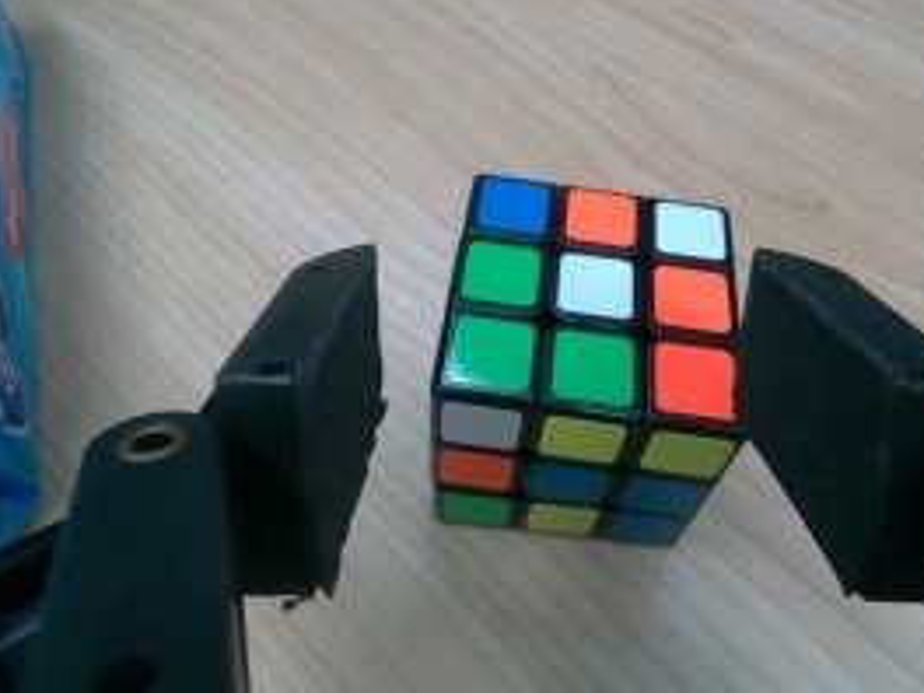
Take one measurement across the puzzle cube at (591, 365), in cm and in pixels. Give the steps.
Actual span ~ 7.4 cm
Edges: (573, 532), (610, 191)
Span in the image = sqrt((610 - 573)**2 + (532 - 191)**2) = 343 px
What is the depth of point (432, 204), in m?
0.236
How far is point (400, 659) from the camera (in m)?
0.154
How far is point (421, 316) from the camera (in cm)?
20.9
